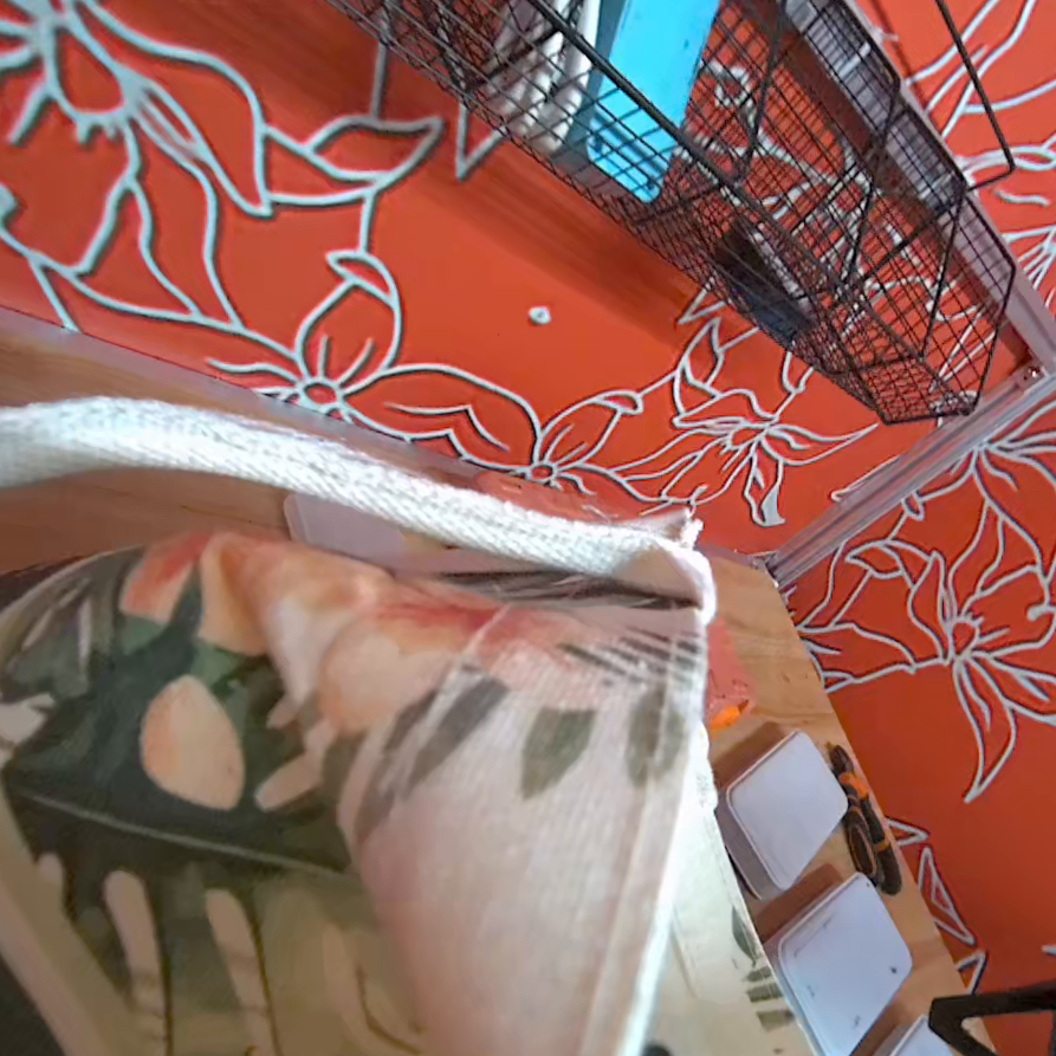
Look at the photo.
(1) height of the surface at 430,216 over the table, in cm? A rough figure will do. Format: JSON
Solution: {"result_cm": 16}
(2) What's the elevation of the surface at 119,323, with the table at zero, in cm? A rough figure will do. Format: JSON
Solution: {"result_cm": 0}
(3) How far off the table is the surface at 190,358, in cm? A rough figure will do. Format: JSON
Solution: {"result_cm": 0}
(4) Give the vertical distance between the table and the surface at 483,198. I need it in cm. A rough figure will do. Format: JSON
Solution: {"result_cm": 18}
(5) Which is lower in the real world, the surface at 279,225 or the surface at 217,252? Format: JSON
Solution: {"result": "surface at 217,252"}
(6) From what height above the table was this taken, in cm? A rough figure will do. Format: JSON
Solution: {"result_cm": 36}
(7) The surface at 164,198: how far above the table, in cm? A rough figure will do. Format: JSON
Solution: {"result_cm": 9}
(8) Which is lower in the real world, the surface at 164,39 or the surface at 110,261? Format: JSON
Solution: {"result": "surface at 110,261"}
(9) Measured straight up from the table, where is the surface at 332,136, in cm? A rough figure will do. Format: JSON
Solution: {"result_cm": 17}
